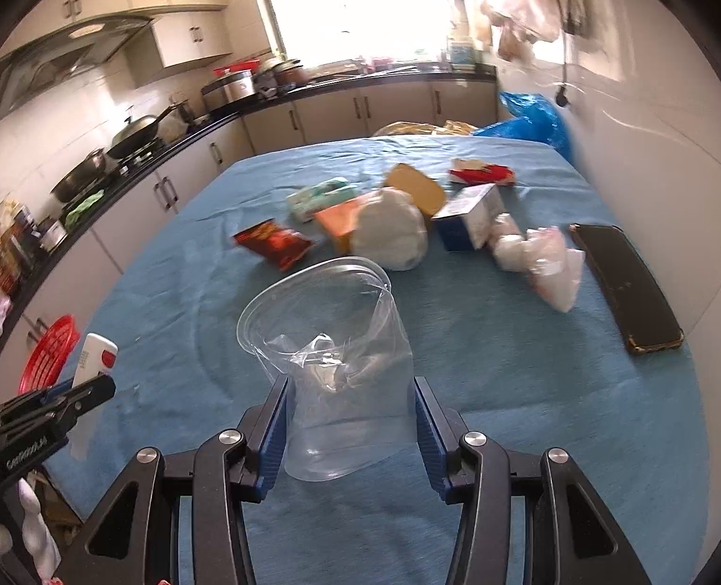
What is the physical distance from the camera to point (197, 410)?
0.572ft

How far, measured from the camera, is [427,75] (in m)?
1.129

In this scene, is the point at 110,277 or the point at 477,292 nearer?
the point at 477,292

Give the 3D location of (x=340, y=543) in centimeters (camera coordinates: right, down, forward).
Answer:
(-0.9, 12.8, 10.7)

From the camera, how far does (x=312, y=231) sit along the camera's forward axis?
31.2cm

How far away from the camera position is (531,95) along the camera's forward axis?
62.4 centimetres

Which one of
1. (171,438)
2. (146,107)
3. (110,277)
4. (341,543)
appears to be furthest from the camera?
(146,107)

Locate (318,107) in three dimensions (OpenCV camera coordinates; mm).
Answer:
(-216, -1016, 1335)

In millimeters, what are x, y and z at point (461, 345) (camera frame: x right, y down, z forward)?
(68, 35, 184)

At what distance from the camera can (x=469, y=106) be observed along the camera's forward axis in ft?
3.881

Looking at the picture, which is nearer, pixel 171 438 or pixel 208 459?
pixel 208 459

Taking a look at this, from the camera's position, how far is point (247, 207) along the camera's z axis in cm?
39.3

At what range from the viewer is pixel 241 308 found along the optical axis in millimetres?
243

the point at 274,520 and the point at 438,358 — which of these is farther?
the point at 438,358

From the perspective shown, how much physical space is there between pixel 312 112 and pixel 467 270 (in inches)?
60.39

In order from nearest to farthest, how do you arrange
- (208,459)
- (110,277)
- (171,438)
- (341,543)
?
(208,459) < (341,543) < (171,438) < (110,277)

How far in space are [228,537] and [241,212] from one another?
1.352 feet

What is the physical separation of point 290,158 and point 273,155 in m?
0.079

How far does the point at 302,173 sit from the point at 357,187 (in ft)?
0.439

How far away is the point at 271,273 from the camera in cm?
27.0

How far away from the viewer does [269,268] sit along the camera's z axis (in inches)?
10.87

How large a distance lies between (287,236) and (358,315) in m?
0.171

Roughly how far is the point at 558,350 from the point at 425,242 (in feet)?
0.428
